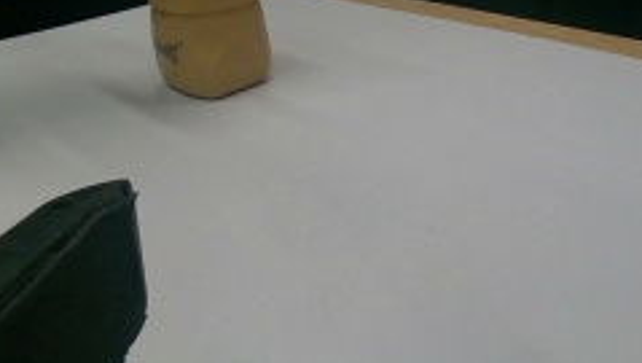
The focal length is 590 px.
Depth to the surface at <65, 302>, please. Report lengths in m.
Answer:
0.074 meters
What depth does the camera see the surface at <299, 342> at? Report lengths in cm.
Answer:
20.4 centimeters
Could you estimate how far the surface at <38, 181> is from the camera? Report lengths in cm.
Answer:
32.0 centimeters
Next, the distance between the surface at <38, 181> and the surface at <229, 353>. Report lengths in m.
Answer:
0.176 meters
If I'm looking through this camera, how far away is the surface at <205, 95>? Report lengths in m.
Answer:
0.399 meters
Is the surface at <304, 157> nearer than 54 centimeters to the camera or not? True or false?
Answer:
true
